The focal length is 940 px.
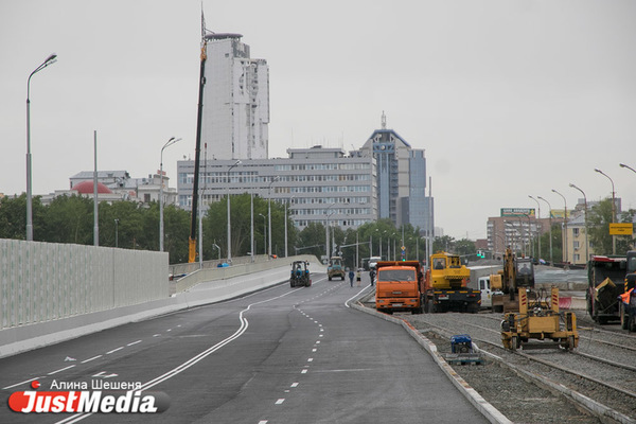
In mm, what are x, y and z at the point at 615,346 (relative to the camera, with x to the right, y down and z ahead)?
(9166, 4133, 29000)

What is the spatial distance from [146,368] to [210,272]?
46.7 metres

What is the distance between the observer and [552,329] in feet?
87.7

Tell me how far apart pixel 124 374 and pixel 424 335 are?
1450 centimetres

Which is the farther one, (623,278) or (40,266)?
(623,278)

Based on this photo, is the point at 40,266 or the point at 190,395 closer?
the point at 190,395

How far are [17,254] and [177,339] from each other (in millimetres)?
6222

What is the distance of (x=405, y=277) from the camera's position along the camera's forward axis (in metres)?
49.5

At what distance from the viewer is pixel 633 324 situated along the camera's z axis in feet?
117

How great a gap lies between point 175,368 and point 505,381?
8.15m

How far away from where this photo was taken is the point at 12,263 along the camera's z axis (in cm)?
2905

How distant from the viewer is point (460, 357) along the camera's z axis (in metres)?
22.9

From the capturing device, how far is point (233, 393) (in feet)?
59.3

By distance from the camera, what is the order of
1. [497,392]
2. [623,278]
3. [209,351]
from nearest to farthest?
[497,392] < [209,351] < [623,278]

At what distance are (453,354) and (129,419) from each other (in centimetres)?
1036

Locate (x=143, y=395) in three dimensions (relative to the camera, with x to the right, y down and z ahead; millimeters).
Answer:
(-3299, 3479, 17797)

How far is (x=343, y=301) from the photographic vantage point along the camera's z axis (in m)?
64.0

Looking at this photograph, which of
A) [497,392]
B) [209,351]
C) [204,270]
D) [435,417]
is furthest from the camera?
[204,270]

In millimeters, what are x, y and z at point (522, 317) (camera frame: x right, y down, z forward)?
(5833, 3015, 26891)

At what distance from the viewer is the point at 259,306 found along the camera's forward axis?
57.8 meters

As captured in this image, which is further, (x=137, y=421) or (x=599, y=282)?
(x=599, y=282)

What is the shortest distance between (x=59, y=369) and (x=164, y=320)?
21941 millimetres

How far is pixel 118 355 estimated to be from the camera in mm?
26531
